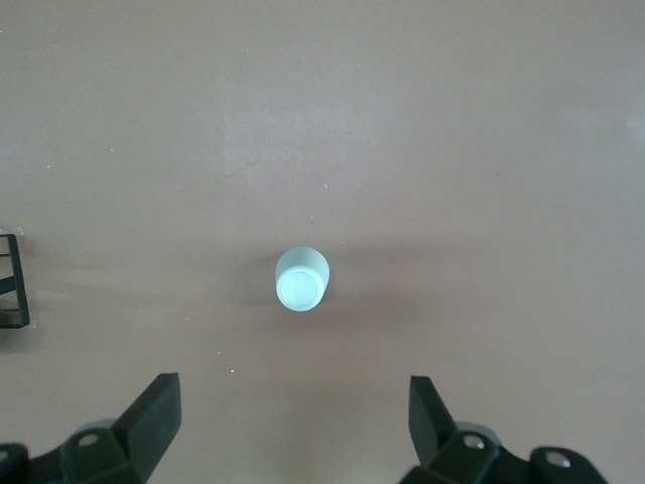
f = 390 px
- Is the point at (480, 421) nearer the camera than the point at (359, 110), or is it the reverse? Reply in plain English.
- Between the point at (359, 110) and the point at (480, 421), the nearer to the camera turns out to be the point at (359, 110).
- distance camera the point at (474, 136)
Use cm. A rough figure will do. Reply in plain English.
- The picture puts the point at (474, 136) at a depth of 52 centimetres.
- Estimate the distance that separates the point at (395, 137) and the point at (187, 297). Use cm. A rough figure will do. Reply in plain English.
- The straight-line distance between the point at (395, 137) and the point at (187, 297) is 36 centimetres.
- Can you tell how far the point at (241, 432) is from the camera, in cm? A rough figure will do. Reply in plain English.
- From the lens, the point at (241, 432) is about 58 centimetres away.
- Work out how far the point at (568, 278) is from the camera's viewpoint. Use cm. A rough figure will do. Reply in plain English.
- By my estimate, the point at (568, 278) is 55 centimetres from the camera.
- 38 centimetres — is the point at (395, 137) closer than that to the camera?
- no
